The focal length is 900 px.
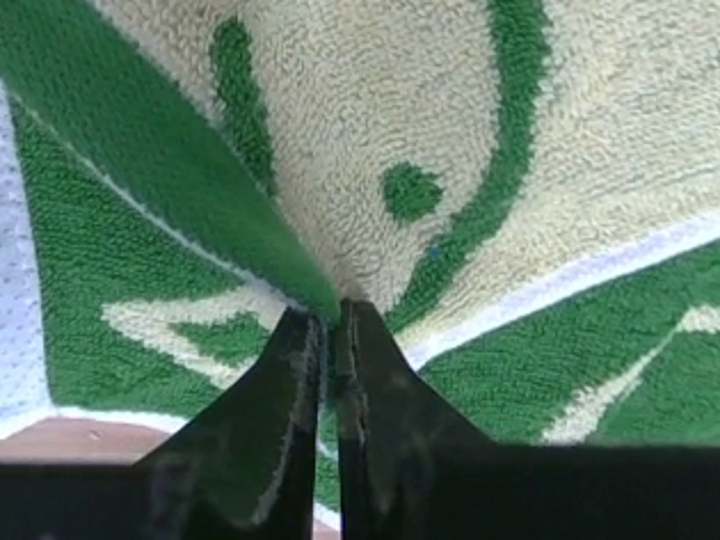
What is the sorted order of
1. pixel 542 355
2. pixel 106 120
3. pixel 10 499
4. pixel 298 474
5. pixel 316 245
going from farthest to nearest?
pixel 542 355 > pixel 316 245 > pixel 106 120 > pixel 298 474 > pixel 10 499

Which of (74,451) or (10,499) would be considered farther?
(74,451)

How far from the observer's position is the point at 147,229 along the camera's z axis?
0.150 meters

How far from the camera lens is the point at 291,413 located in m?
0.096

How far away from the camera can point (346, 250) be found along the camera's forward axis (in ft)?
0.512

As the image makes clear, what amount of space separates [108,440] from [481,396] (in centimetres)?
8.1

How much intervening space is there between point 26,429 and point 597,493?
178 mm

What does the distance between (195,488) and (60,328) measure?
0.136 meters

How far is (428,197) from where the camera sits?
6.01 inches

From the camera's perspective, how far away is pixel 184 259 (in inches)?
6.10

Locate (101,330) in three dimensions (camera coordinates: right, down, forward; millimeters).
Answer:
(-47, 11, 163)

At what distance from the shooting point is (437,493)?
3.5 cm

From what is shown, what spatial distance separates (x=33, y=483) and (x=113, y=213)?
11.9cm

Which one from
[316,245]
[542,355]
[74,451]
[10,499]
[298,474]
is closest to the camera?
[10,499]

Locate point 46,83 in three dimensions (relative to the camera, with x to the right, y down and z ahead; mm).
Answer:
(-44, -26, 124)

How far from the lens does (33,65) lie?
123mm

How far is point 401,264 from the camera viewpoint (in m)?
0.159

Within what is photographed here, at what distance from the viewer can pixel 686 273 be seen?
16.9 cm

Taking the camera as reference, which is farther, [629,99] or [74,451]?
[74,451]

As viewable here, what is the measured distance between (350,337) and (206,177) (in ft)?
0.119

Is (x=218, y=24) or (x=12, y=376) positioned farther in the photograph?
(x=12, y=376)

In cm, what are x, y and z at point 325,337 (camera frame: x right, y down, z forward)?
(-0.5, 0.9, 12.8)
